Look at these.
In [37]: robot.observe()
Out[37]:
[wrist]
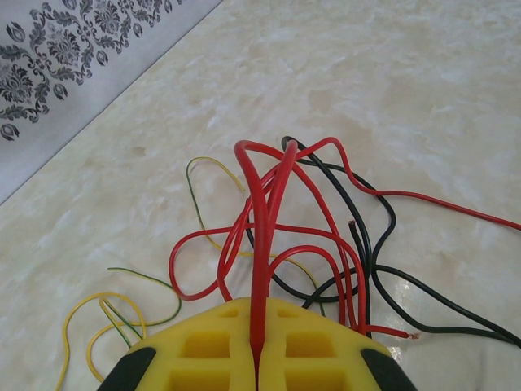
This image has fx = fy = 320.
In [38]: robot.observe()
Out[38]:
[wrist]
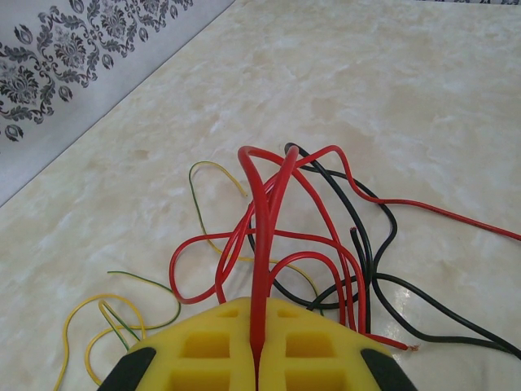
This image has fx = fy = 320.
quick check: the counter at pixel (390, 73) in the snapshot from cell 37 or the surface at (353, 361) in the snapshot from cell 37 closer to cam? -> surface at (353, 361) in the snapshot from cell 37
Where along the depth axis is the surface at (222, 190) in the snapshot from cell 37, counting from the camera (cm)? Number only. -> 25.3
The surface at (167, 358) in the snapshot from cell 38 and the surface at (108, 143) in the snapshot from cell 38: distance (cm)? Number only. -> 29.6
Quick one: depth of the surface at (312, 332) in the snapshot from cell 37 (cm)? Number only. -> 7.2
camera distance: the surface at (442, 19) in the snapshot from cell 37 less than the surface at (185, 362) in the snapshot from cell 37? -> No.
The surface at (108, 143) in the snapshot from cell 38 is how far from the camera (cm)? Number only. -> 31.4
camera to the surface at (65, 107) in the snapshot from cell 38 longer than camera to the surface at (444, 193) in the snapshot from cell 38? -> Yes.
